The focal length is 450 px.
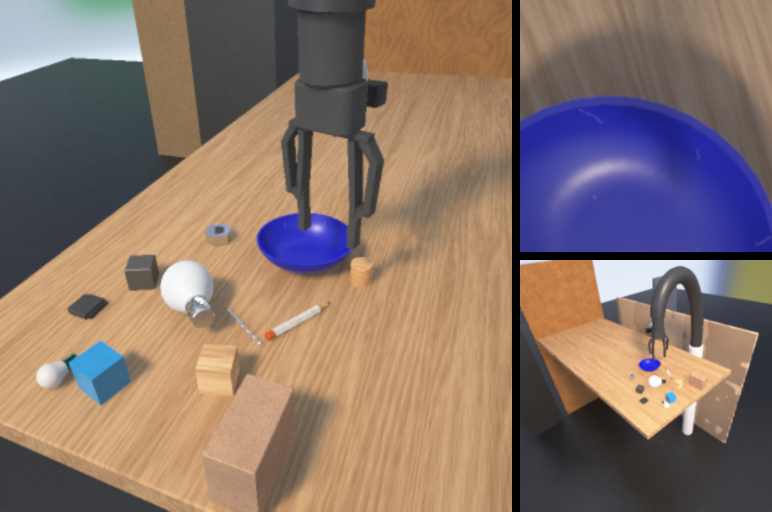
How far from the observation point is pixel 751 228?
6.66 inches

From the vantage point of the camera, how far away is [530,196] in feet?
0.630

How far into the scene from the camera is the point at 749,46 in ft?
0.628

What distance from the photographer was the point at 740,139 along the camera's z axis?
7.49 inches
